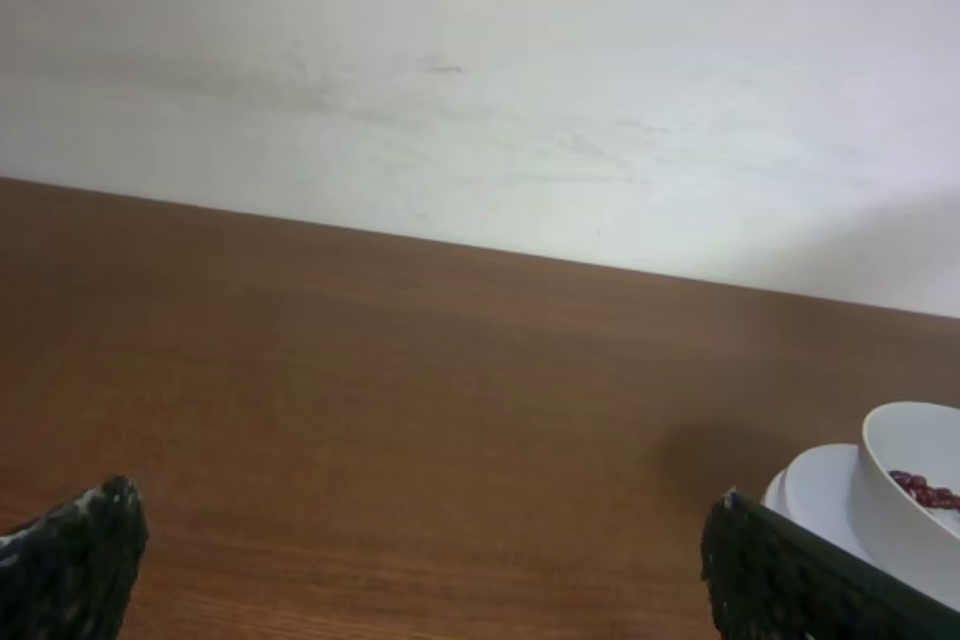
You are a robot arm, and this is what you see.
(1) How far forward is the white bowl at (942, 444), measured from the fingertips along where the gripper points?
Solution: 17.4 centimetres
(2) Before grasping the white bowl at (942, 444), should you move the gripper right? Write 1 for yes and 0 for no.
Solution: 1
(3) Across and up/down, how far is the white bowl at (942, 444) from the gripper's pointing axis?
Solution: right by 26.3 centimetres, down by 12.4 centimetres
